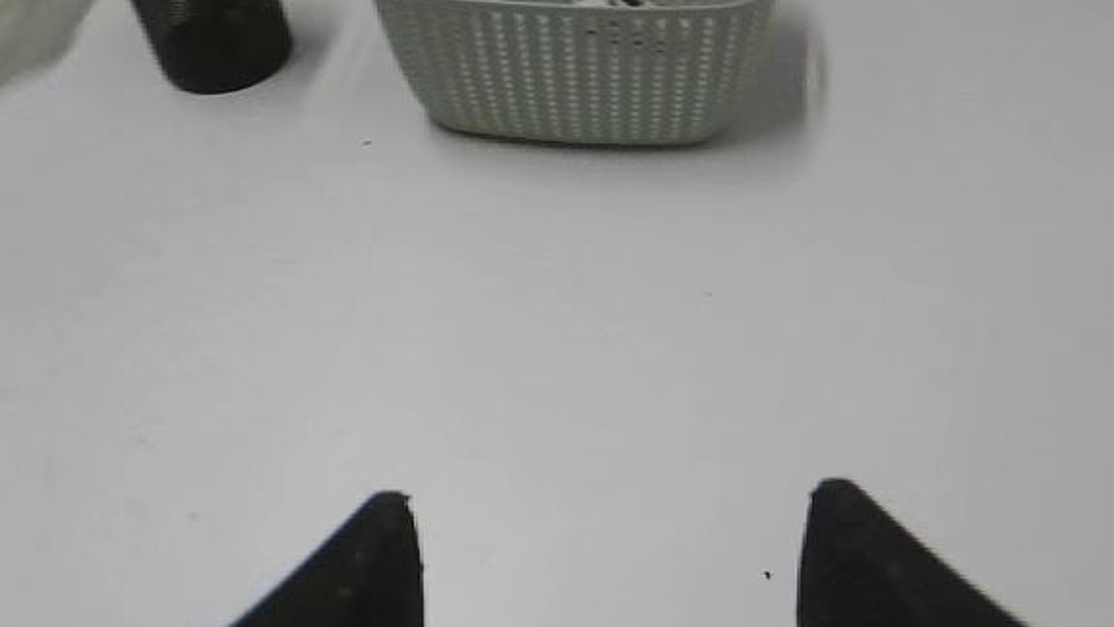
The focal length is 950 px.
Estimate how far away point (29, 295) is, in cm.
45.8
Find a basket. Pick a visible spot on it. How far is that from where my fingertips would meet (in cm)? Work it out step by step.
Where the fingertips would meet: pixel (613, 562), depth ~ 12.1 cm
Basket: pixel (499, 59), depth ~ 46.1 cm
Ahead = object depth - fingertip depth = 46.1 - 12.1 = 34.0 cm
Right of the fingertips ~ -5.8 cm
Down from the fingertips ~ -17.3 cm
Total distance = sqrt(ahead**2 + right**2 + down**2) = sqrt(34.0**2 + (-5.8)**2 + (-17.3)**2) = 38.6 cm
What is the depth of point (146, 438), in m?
0.403
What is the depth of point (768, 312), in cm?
43.2
